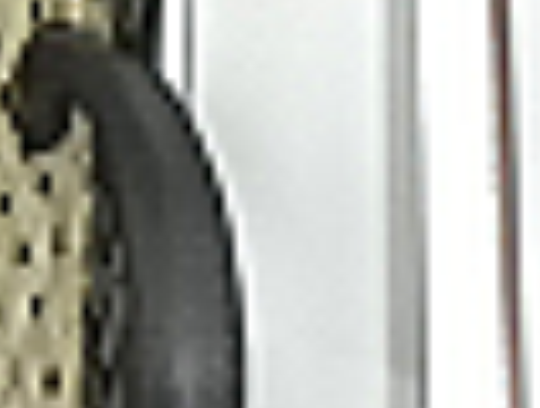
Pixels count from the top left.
Along the camera's viewing axis, the spot at pixel x=412, y=178 is 0.168 metres out.
The spot at pixel x=320, y=198 sits 0.170 metres from the camera.
By my estimate, the spot at pixel x=433, y=260 is 0.166 metres from the camera.
By my estimate, the spot at pixel x=320, y=137 is 0.171 metres from the camera.
Between the spot at pixel x=320, y=270 and the spot at pixel x=280, y=270, the distance is 0.007 metres.
The Euclidean distance from the spot at pixel x=412, y=178 to the spot at pixel x=320, y=137 measures 0.017 metres.
